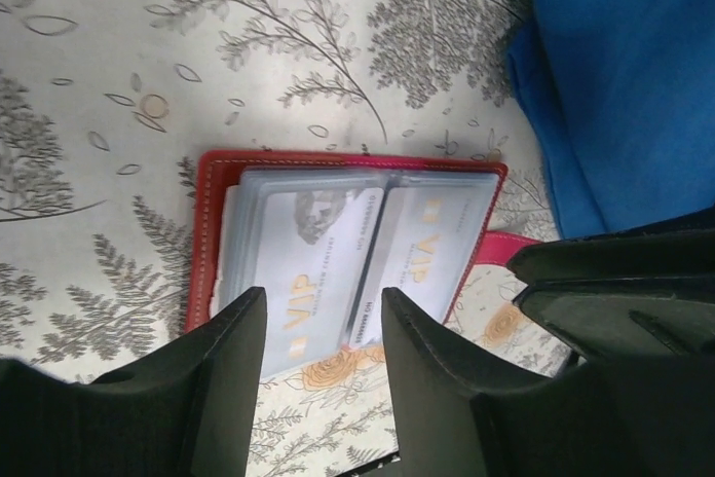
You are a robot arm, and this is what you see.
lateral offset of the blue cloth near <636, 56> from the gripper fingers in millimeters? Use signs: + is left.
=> -134
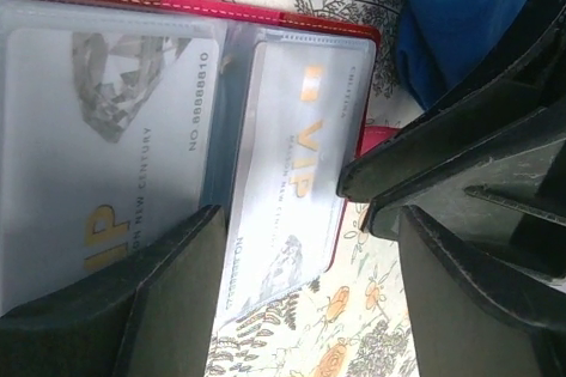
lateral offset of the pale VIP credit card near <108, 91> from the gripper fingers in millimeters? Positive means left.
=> 41
